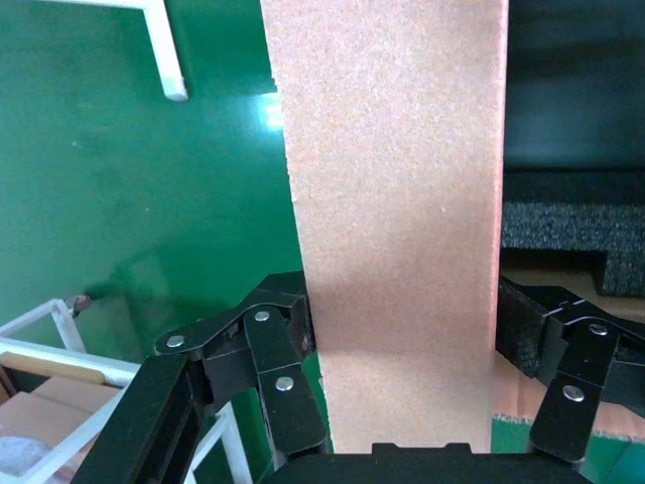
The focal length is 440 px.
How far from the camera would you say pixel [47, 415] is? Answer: 1283 mm
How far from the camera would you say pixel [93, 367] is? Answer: 1426 mm
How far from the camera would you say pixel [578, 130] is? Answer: 372 mm
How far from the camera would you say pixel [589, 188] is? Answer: 348 mm
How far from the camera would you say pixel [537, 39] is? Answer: 354 mm
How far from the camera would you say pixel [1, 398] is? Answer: 1605 mm
